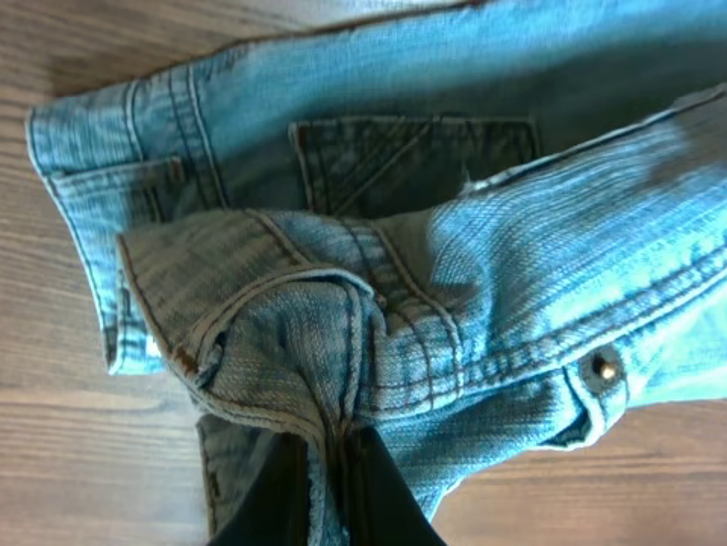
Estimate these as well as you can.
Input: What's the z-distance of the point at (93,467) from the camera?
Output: 0.299 metres
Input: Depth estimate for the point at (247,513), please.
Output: 0.060 metres
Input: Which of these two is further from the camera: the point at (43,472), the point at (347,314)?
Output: the point at (43,472)
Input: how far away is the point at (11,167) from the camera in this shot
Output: 0.201 metres
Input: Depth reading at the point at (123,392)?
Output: 0.273 metres
